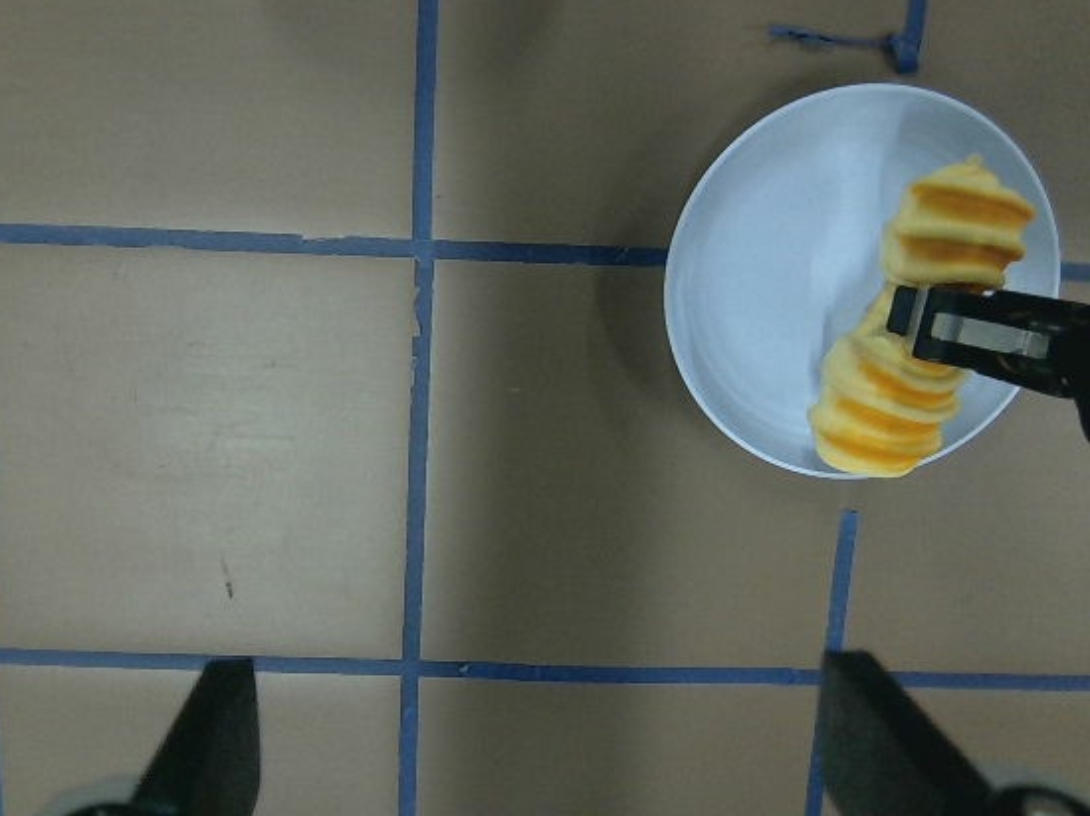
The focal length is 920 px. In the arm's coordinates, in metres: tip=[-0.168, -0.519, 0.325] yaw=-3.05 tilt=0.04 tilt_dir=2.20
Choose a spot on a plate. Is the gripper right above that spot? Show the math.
Plate: pixel (775, 272)
Going straight down, the gripper lands at: (476, 361)
Gap right in the image ≈ 0.158 m
Gap up in the image ≈ 0.044 m
Image right, in the arm's axes = (cos(yaw), sin(yaw)) = (cos(-3.05), sin(-3.05)) = (-0.996, -0.091)
Image up, in the arm's axes = (-sin(yaw), cos(yaw)) = (0.091, -0.996)
Move = gap right · image right + gap up · image up = 0.158 · (-0.996, -0.091) + 0.044 · (0.091, -0.996) = (-0.153, -0.058) m
New position = tip + move = (-0.168, -0.519) + (-0.153, -0.058) = (-0.321, -0.577) m
Length of the move = √((-0.153)² + (-0.058)²) = 0.164 m
Lined up (within 0.02 m)? 0.164 ≥ 0.02, so no
